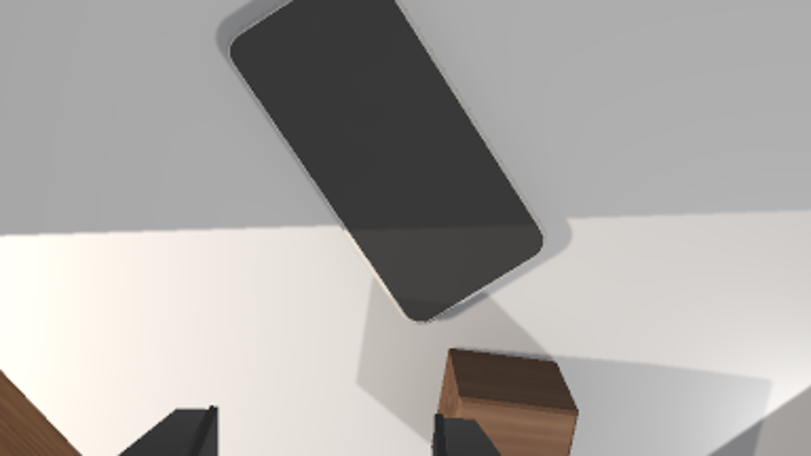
> Should the TCP slide left or right to align with the surface at <535, 205>?
Right, I think.
> Does the end effector need a leftward or rightward shift to align with the block?
From what I can see, right.
> How far should I advance the hand so its fingertips are level with the phone?
0.282 m or so.
> Advance the TCP 0.3 m along its approach direction: would it remain short of the block? Write 1 for yes and 0 for no.
0
> How big is the sideways gap from the hand to the phone, and which way?
That's 0.003 m right.
> Tell me the along-axis distance from the gripper's tips to the surface at <535, 205>.
The surface at <535, 205>: 0.294 m.
